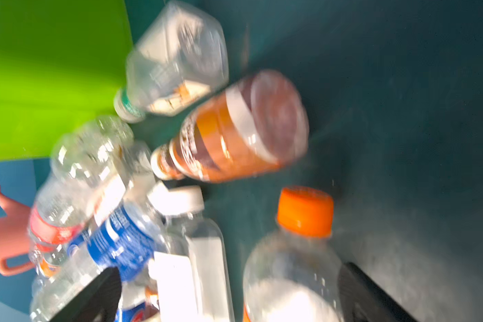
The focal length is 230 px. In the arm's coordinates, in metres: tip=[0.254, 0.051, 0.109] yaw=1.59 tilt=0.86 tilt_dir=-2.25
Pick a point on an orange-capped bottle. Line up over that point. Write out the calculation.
Orange-capped bottle: pixel (293, 277)
Going straight down, the gripper lands at: (273, 244)
Offset right in the image ≈ 0.014 m
Offset up in the image ≈ -0.010 m
Image right, in the arm's axes = (cos(yaw), sin(yaw)) = (cos(1.59), sin(1.59)) = (-0.019, 1.000)
Image up, in the arm's axes = (-sin(yaw), cos(yaw)) = (-1.000, -0.019)
Move = offset right × image right + offset up × image up = 0.014 × (-0.019, 1.000) + (-0.010) × (-1.000, -0.019) = (0.010, 0.014) m
New position = tip + move = (0.254, 0.051) + (0.010, 0.014) = (0.264, 0.065) m
Distance to move = √(0.010² + 0.014²) = 0.017 m
Lined up before the move (within 0.02 m)? 0.017 < 0.02, so yes
